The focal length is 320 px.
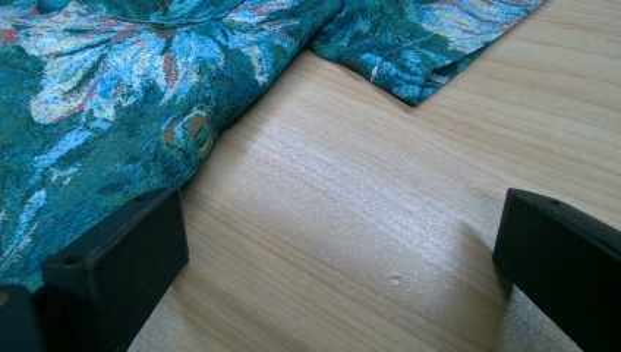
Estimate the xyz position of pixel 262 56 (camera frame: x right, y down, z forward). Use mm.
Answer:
(-17, -44, 116)

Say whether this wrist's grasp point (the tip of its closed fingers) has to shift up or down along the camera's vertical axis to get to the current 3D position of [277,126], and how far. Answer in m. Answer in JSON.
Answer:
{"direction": "up", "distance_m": 0.024}

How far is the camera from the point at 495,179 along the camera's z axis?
0.106m

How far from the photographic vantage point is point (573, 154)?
0.111 metres

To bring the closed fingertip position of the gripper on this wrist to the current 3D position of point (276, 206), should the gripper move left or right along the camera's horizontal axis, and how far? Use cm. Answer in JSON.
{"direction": "left", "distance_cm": 2.0}

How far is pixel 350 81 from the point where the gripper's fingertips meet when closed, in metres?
0.047

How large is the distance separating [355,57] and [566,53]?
0.091m

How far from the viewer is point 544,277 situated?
0.224 feet

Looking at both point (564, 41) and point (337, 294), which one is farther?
point (564, 41)

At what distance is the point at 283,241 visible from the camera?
0.097m

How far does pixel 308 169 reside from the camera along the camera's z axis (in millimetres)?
108

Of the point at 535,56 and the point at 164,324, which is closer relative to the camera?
the point at 164,324

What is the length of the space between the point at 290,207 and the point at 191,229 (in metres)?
0.031

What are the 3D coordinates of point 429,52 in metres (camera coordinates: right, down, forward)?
(0.047, -0.049, 0.126)

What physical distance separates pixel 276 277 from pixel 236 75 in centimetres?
6.8

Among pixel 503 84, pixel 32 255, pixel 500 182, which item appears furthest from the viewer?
pixel 503 84

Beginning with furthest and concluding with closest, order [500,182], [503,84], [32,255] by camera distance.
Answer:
[503,84] → [500,182] → [32,255]

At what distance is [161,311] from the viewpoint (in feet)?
0.285

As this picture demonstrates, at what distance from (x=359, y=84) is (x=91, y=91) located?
99 mm

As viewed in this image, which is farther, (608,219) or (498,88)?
(498,88)

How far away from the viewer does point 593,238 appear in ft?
0.191

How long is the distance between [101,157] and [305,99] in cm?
7.1

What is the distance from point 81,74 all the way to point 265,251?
3.72 inches

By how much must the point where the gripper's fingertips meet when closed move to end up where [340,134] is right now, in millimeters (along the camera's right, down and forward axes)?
(2, -22, 3)

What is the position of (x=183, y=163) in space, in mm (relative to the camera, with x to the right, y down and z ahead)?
(-38, -4, 95)

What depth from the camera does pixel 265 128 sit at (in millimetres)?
116

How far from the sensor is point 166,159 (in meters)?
0.094
